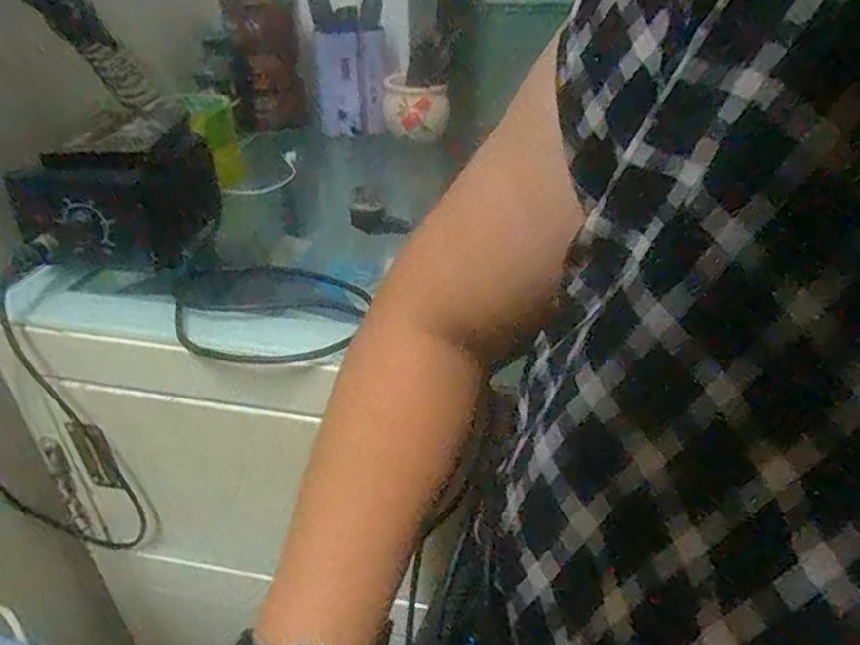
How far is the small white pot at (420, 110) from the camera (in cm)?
82.5
